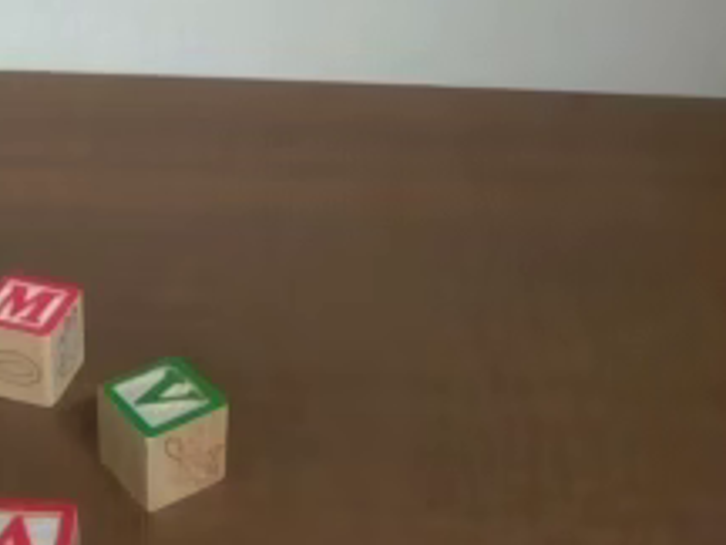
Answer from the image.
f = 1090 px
### Which of the two, the point at <42, 371> or the point at <717, 79>, is further from the camera?
the point at <717, 79>

### I need the actual distance from the point at <310, 344> to the point at <42, 371>, not the on-screen one.
0.104 meters

### Is it more than 0.2 meters from the camera to the point at <310, 344>? Return a boolean.
true

